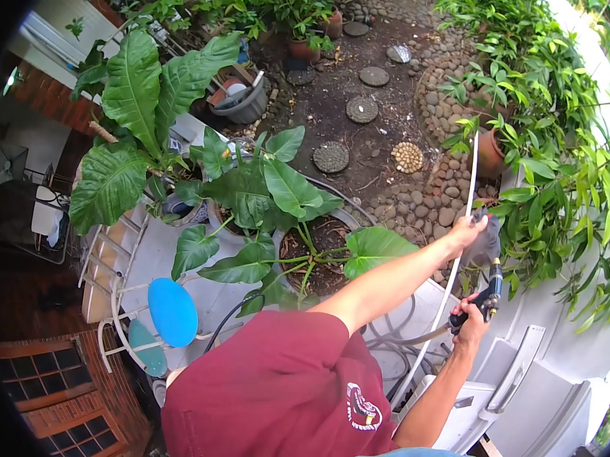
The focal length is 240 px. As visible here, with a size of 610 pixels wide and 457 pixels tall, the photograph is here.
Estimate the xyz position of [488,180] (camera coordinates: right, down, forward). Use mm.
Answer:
(1252, -322, 1219)

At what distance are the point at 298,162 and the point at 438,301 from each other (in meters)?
1.39

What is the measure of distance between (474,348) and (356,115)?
169.1cm

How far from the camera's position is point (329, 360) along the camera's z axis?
0.24 m

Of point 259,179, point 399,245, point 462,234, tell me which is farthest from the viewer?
point 259,179

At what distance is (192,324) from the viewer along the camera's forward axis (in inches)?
36.47

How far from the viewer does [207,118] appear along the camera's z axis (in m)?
1.66

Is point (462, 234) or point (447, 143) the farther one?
point (447, 143)

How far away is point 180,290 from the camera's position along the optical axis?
964 mm

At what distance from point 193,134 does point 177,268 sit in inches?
45.72

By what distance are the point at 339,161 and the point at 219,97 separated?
1004 millimetres

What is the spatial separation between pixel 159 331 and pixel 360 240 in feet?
3.88

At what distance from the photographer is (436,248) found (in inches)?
15.46

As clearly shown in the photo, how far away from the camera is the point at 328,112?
1.70m

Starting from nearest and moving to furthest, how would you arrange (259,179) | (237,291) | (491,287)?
(491,287), (259,179), (237,291)

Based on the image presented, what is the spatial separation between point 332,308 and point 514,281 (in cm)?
70.3

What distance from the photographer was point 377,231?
0.65 m

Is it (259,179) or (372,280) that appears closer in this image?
(372,280)

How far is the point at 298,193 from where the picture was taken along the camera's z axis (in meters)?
0.79

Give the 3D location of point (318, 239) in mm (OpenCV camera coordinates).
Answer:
(61, 51, 1047)

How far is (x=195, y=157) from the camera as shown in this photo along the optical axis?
1085mm

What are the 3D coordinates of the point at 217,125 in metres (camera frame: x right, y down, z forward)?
(-0.726, -0.830, 1.688)

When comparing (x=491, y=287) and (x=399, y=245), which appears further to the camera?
(x=399, y=245)
